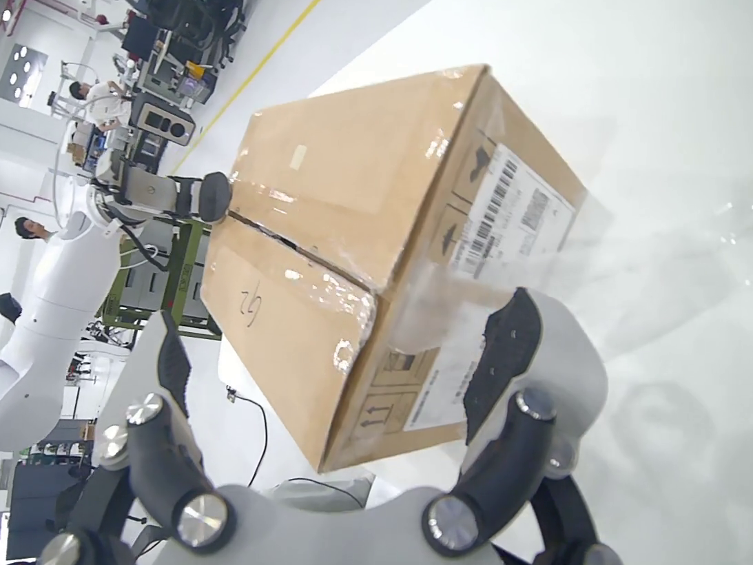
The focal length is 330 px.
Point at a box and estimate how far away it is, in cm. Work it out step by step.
Location: (382, 208)
Edge pixels: (282, 422), (465, 67)
Apparent span = sqrt((465 - 282)^2 + (422 - 67)^2) = 399 px
True span ≈ 23.6 cm
Depth = focal length * true span / apparent span = 330 * 23.6 / 399 = 19.5 cm
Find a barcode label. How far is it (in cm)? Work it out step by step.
Location: (537, 205)
Edge pixels: (528, 226), (543, 192)
Apparent span = sqrt((543 - 528)^2 + (226 - 192)^2) = 37 px
True span ≈ 2.4 cm
Depth = focal length * true span / apparent span = 330 * 2.4 / 37 = 21.4 cm
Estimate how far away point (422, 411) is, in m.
0.23
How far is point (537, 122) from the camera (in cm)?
28.0
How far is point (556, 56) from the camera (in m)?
0.27
